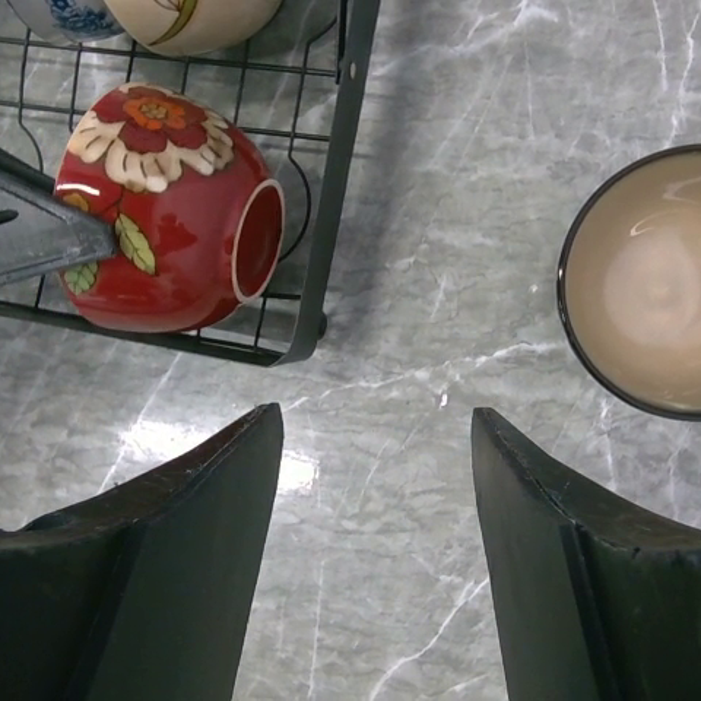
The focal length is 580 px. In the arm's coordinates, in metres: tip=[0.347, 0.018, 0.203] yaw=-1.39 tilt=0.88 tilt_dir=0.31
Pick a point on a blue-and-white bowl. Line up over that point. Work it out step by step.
Blue-and-white bowl: at (56, 21)
Where the gripper would land: (439, 376)
Gap right in the picture ≈ -0.187 m
Gap up in the picture ≈ 0.183 m
Picture right, in the arm's axes = (cos(yaw), sin(yaw)) = (cos(-1.39), sin(-1.39)) = (0.180, -0.984)
Picture up, in the arm's axes = (-sin(yaw), cos(yaw)) = (0.984, 0.180)
Move = gap right × picture right + gap up × picture up = -0.187 × (0.180, -0.984) + 0.183 × (0.984, 0.180) = (0.146, 0.217) m
New position = tip + move = (0.347, 0.018) + (0.146, 0.217) = (0.493, 0.235) m
Distance to move = √(0.146² + 0.217²) = 0.262 m
Lined up already (within 0.02 m)? 0.262 ≥ 0.02, so no
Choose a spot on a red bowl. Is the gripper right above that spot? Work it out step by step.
Red bowl: at (193, 203)
Where the gripper would land: (439, 376)
Gap right in the picture ≈ -0.088 m
Gap up in the picture ≈ 0.075 m
Picture right, in the arm's axes = (cos(yaw), sin(yaw)) = (cos(-1.39), sin(-1.39)) = (0.180, -0.984)
Picture up, in the arm's axes = (-sin(yaw), cos(yaw)) = (0.984, 0.180)
Move = gap right × picture right + gap up × picture up = -0.088 × (0.180, -0.984) + 0.075 × (0.984, 0.180) = (0.058, 0.100) m
New position = tip + move = (0.347, 0.018) + (0.058, 0.100) = (0.405, 0.118) m
Distance to move = √(0.058² + 0.100²) = 0.116 m
Lined up (within 0.02 m)? 0.116 ≥ 0.02, so no
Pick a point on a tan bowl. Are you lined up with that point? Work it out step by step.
Tan bowl: at (173, 28)
Where the gripper would land: (439, 376)
Gap right in the picture ≈ -0.121 m
Gap up in the picture ≈ 0.172 m
Picture right, in the arm's axes = (cos(yaw), sin(yaw)) = (cos(-1.39), sin(-1.39)) = (0.180, -0.984)
Picture up, in the arm's axes = (-sin(yaw), cos(yaw)) = (0.984, 0.180)
Move = gap right × picture right + gap up × picture up = -0.121 × (0.180, -0.984) + 0.172 × (0.984, 0.180) = (0.147, 0.150) m
New position = tip + move = (0.347, 0.018) + (0.147, 0.150) = (0.494, 0.168) m
Distance to move = √(0.147² + 0.150²) = 0.210 m
Lined up (within 0.02 m)? 0.210 ≥ 0.02, so no
